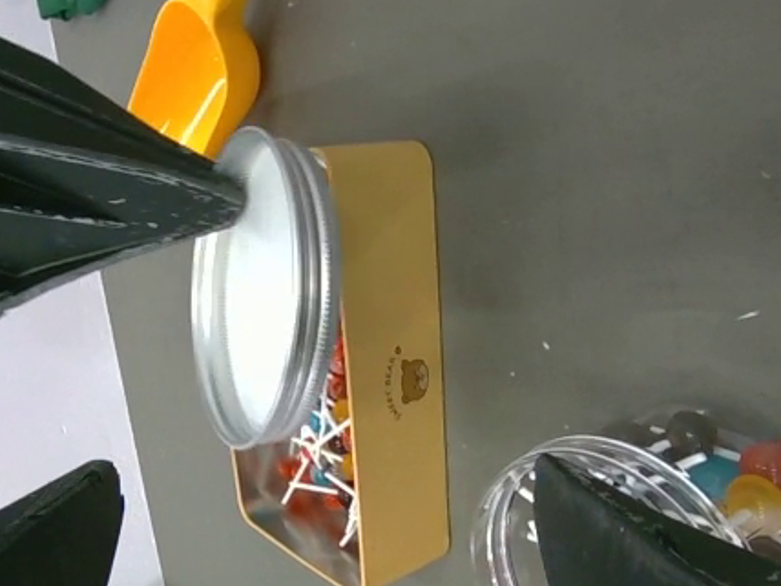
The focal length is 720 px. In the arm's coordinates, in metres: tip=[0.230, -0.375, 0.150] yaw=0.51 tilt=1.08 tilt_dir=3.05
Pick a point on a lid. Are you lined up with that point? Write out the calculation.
Lid: at (267, 271)
Going straight down, the gripper lands at: (688, 363)
Error right in the picture ≈ -0.060 m
Error up in the picture ≈ 0.031 m
Picture right, in the arm's axes = (cos(yaw), sin(yaw)) = (cos(0.51), sin(0.51)) = (0.873, 0.488)
Picture up, in the arm's axes = (-sin(yaw), cos(yaw)) = (-0.488, 0.873)
Move = error right * picture right + error up * picture up = -0.060 * (0.873, 0.488) + 0.031 * (-0.488, 0.873) = (-0.068, -0.002) m
Goal = tip + move = (0.230, -0.375) + (-0.068, -0.002) = (0.162, -0.377) m
Length of the move = sqrt((-0.068)^2 + (-0.002)^2) = 0.068 m
Lined up (within 0.02 m)? 0.068 >= 0.02, so no
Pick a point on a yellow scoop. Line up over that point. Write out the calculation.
Yellow scoop: at (197, 79)
Going straight down, the gripper lands at: (688, 363)
Error right in the picture ≈ -0.261 m
Error up in the picture ≈ 0.092 m
Picture right, in the arm's axes = (cos(yaw), sin(yaw)) = (cos(0.51), sin(0.51)) = (0.873, 0.488)
Picture up, in the arm's axes = (-sin(yaw), cos(yaw)) = (-0.488, 0.873)
Move = error right * picture right + error up * picture up = -0.261 * (0.873, 0.488) + 0.092 * (-0.488, 0.873) = (-0.273, -0.047) m
Goal = tip + move = (0.230, -0.375) + (-0.273, -0.047) = (-0.043, -0.422) m
Length of the move = sqrt((-0.273)^2 + (-0.047)^2) = 0.277 m
Lined up before the move (within 0.02 m)? 0.277 >= 0.02, so no
